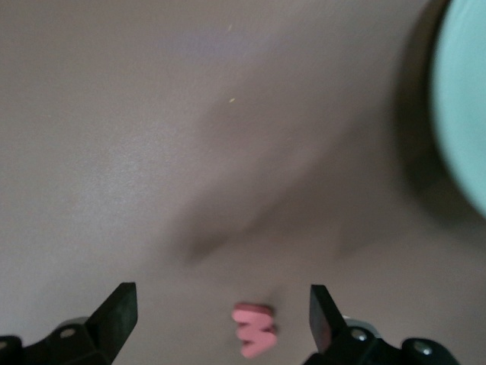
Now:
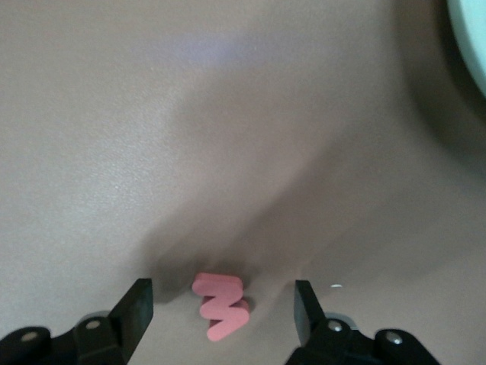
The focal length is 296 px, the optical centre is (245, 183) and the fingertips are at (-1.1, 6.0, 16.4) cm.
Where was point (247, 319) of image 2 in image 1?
[275, 341]
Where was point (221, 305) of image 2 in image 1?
[253, 330]
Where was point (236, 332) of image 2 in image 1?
[265, 352]
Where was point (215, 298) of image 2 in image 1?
[248, 325]
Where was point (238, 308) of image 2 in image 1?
[267, 333]
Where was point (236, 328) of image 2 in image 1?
[265, 348]
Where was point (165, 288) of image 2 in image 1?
[208, 315]
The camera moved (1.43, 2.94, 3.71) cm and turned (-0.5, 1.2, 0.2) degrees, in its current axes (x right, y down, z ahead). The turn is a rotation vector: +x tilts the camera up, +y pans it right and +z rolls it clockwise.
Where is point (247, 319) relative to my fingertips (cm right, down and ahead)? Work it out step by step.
Match in image 1: (275, 341)
Lens distortion: small
Corrected for the turn = (275, 341) rotated by (0.5, -1.2, -0.2) degrees = (269, 337)
Disparity in x = 269 - 247 = 22 px
Pixels from centre = 269 - 245 = 24 px
Depth = (focal length * move right - pixels from centre * move ahead) / disparity = (296 * 1.43 - 24 * 3.71) / 22 = (423.28 - 89.04) / 22 = 334.24 / 22 = 15.2 cm
Right of the camera = (x - centre x) * depth / focal length = (247 - 245) * 15.2 / 296 = 0.1 cm
Down from the camera = (y - centre y) * depth / focal length = (319 - 183) * 15.2 / 296 = 7.0 cm
Offset = (right, down, depth) - fingertips = (0.1, 7.0, 15.2) - (-1.1, 6.0, 16.4) = (1.2, 1.0, -1.2) cm
Between the fingers? yes
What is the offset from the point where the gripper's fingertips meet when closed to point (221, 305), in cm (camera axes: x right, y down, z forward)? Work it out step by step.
Match in image 1: (253, 330)
Lens distortion: small
Corrected for the turn = (253, 330) rotated by (0.5, -1.2, -0.2) degrees = (247, 327)
Disparity in x = 247 - 221 = 26 px
Pixels from centre = 247 - 245 = 2 px
Depth = (focal length * move right - pixels from centre * move ahead) / disparity = (296 * 1.43 - 2 * 3.71) / 26 = (423.28 - 7.42) / 26 = 415.86 / 26 = 16.0 cm
Right of the camera = (x - centre x) * depth / focal length = (221 - 245) * 16.0 / 296 = -1.3 cm
Down from the camera = (y - centre y) * depth / focal length = (305 - 183) * 16.0 / 296 = 6.6 cm
Offset = (right, down, depth) - fingertips = (-1.3, 6.6, 16.0) - (-1.1, 6.0, 16.4) = (-0.2, 0.6, -0.4) cm
Between the fingers? yes
